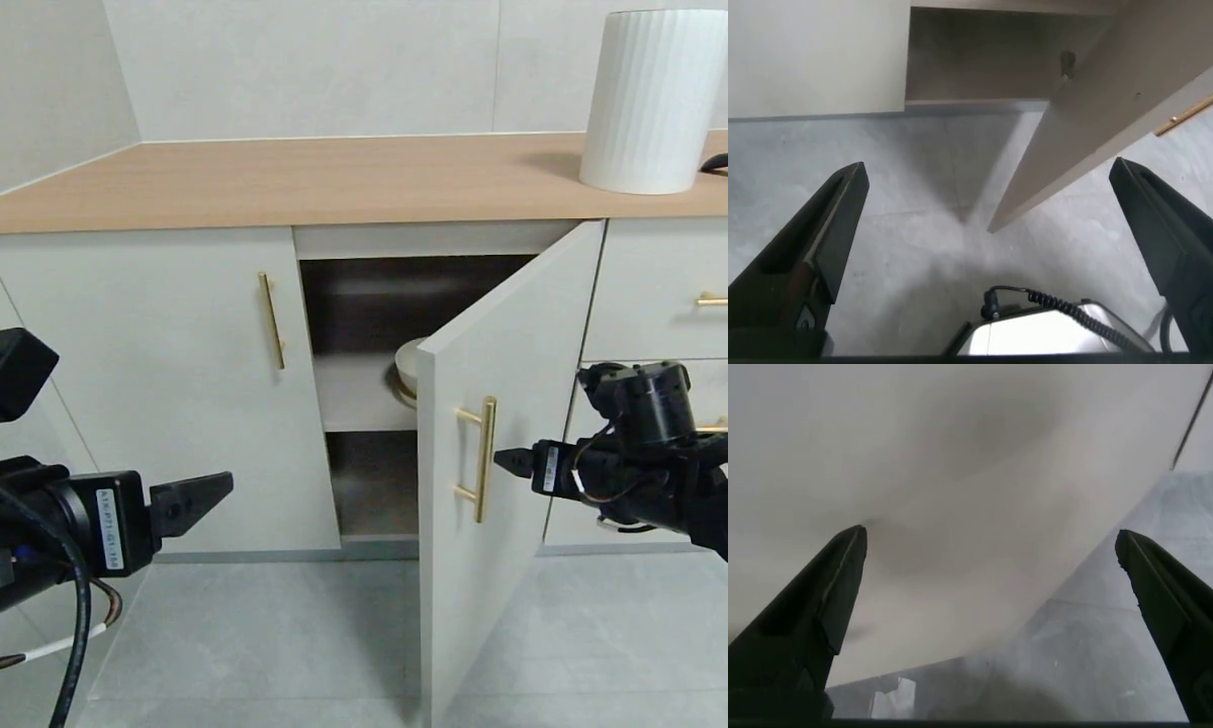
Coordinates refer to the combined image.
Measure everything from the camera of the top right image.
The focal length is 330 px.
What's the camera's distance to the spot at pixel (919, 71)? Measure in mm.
It's roughly 785 millimetres from the lens.

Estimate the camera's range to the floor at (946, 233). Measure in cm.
Roughly 81.4 centimetres from the viewpoint.

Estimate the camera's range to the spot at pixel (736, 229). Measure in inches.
I'd say 27.7 inches.

